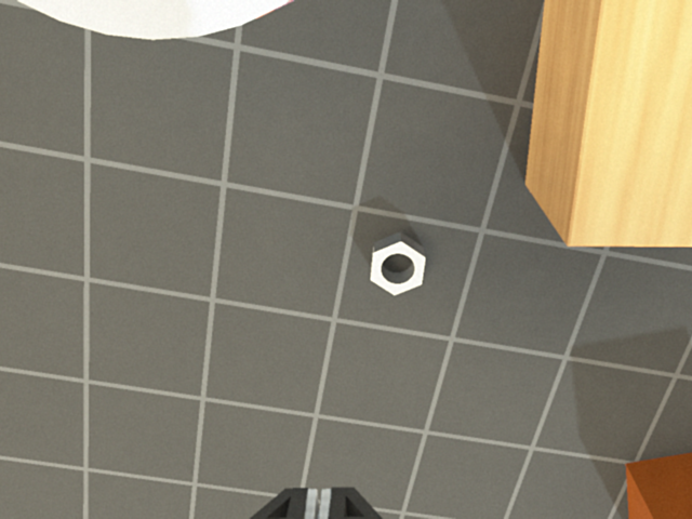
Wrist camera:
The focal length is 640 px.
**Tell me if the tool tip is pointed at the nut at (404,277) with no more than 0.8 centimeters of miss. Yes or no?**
no

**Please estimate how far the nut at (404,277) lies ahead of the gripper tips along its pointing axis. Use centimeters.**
9.2 centimeters

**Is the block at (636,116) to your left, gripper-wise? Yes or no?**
no

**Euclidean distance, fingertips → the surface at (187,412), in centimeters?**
12.4 centimeters

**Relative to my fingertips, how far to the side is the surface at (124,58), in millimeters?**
60 millimeters left

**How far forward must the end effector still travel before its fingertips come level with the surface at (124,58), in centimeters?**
9.7 centimeters

